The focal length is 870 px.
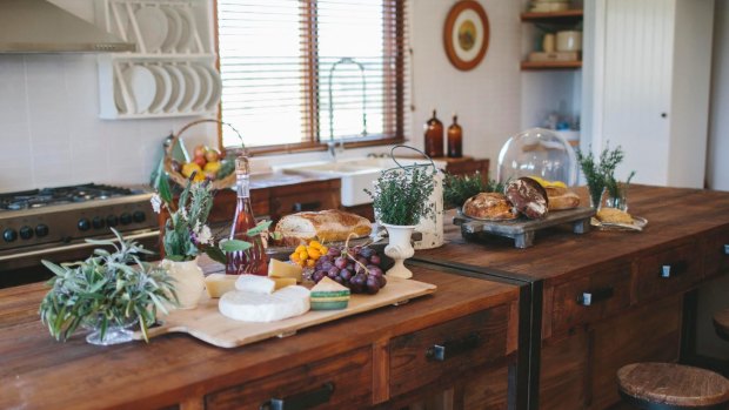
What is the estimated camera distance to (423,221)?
10.0 ft

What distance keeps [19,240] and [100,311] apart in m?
2.30

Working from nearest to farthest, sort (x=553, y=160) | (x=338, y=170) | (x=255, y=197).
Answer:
1. (x=553, y=160)
2. (x=255, y=197)
3. (x=338, y=170)

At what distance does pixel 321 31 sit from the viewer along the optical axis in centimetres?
634

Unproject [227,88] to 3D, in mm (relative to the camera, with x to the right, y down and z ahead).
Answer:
(-913, -776, 5816)

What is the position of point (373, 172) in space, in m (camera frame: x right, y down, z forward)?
(0.06, -0.21, 5.55)

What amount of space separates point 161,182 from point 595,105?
17.4 feet

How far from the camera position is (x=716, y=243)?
3.60m

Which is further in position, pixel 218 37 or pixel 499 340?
pixel 218 37

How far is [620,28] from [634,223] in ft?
12.5

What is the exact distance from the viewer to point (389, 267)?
8.81 ft

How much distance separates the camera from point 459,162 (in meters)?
6.44

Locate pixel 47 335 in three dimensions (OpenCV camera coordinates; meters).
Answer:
(-0.76, 0.31, 2.10)

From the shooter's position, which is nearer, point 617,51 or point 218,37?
point 218,37

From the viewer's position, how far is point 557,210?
3359 mm

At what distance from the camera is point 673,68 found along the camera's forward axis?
6.66 m

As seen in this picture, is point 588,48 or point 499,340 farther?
point 588,48

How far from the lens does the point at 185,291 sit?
2.20 metres

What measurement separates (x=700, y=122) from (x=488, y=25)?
1917mm

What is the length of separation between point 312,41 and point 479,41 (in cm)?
177

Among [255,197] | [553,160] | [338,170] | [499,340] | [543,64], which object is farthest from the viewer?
[543,64]

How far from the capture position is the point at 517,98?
789 centimetres

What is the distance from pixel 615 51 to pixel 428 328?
5215 millimetres
